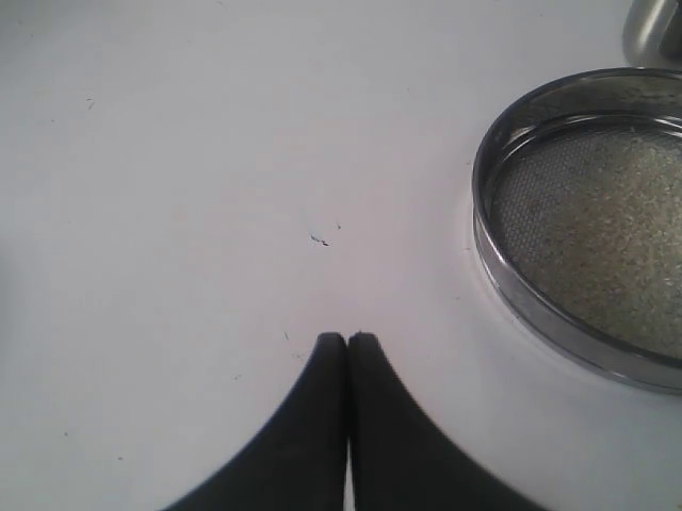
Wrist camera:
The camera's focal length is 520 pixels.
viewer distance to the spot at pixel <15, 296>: 34.4 cm
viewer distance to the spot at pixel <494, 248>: 27.8 cm
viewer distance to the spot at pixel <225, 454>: 27.1 cm
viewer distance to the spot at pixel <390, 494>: 6.1 cm
